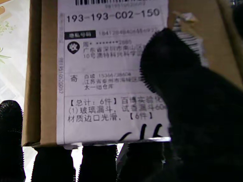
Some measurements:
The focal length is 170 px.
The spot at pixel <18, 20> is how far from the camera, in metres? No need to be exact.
0.56 metres
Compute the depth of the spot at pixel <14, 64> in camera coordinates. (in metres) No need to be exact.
0.52 metres
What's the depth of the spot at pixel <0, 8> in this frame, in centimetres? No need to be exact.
51 centimetres
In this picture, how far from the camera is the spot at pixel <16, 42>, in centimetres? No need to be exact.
54 centimetres
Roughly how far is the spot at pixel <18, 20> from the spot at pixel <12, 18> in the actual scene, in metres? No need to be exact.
0.02 metres
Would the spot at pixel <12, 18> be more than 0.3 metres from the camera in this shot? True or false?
true
